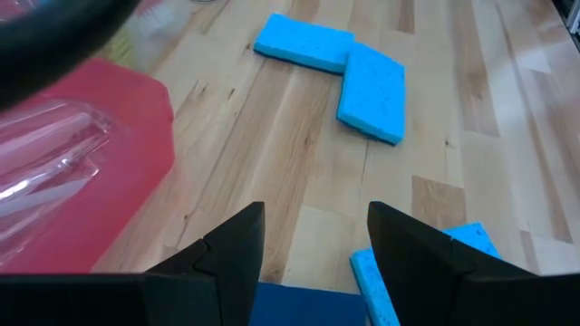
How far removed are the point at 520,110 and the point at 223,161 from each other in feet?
1.053

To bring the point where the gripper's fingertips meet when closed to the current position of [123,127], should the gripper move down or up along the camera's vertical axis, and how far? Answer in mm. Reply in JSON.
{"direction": "up", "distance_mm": 45}

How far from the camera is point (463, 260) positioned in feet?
0.207

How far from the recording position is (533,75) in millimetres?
358

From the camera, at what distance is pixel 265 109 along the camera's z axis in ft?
0.919

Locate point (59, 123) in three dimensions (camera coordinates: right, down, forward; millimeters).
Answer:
(-130, -24, 162)

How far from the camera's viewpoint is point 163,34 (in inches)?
12.35

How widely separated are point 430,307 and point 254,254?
48mm

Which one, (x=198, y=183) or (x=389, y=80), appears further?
(x=389, y=80)

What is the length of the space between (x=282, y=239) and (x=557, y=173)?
10.57 inches

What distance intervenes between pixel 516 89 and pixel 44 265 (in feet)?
1.495

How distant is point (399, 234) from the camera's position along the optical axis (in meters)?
0.082

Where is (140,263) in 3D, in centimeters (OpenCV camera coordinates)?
(-10.0, 6.4, 19.3)

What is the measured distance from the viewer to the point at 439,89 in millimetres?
324

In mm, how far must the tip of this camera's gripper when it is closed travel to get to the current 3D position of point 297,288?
90

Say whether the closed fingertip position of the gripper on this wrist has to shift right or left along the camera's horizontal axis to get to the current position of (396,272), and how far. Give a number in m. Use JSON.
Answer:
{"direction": "right", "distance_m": 0.020}

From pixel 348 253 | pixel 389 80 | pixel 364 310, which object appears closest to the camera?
pixel 364 310

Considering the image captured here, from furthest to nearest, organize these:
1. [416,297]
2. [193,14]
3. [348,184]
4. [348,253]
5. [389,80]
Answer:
[193,14] > [389,80] > [348,184] > [348,253] > [416,297]

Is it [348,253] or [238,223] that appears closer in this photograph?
[238,223]

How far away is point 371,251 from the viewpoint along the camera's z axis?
0.644 ft

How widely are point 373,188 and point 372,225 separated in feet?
0.479

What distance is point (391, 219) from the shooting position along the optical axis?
0.088m

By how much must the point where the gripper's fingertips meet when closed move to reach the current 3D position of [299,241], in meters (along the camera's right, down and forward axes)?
(-0.005, 0.035, 0.103)

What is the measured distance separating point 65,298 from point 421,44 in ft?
1.378

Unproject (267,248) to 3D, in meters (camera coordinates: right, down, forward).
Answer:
(-0.017, 0.058, 0.207)

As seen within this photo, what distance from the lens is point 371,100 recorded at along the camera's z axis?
28.1cm
